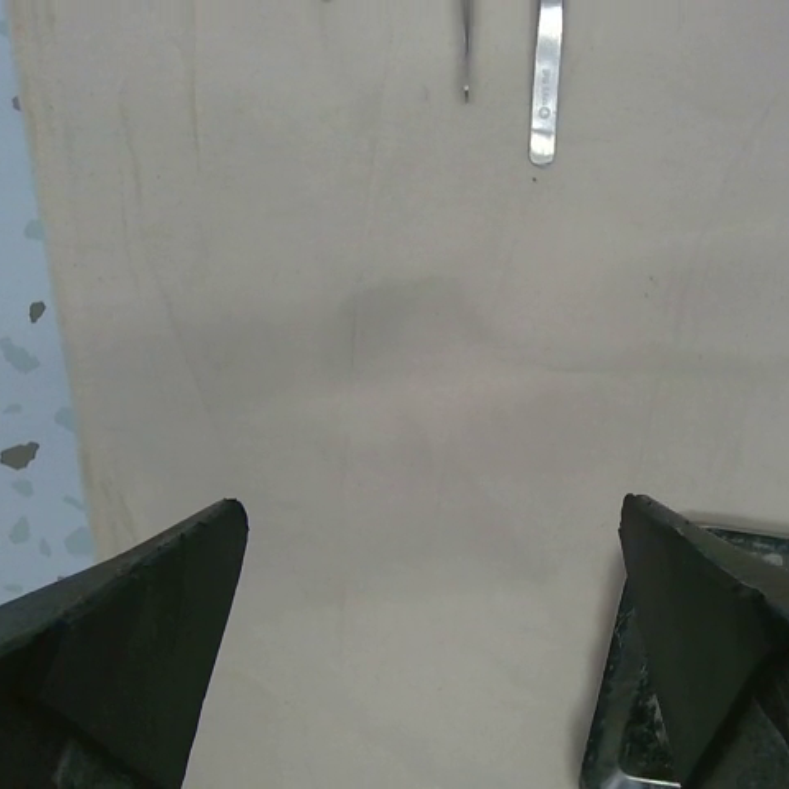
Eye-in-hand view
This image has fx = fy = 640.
the thin metal instrument at (544,102) ahead of fingertips along the gripper's axis	184 millimetres
the thin metal instrument at (544,102) side relative to gripper (left/right)	right
